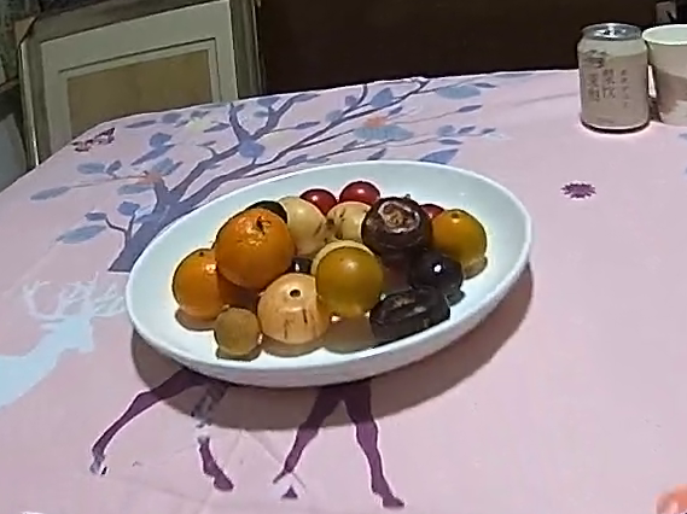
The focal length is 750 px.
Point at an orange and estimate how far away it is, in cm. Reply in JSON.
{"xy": [254, 249], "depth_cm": 41.6}
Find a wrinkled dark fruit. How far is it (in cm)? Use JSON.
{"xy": [401, 314], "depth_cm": 39.5}
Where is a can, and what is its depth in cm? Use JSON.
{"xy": [609, 47], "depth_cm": 60.2}
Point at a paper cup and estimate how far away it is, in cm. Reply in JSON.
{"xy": [676, 47], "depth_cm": 58.8}
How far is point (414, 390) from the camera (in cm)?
39.1
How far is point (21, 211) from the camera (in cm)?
68.1
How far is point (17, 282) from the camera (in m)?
0.56
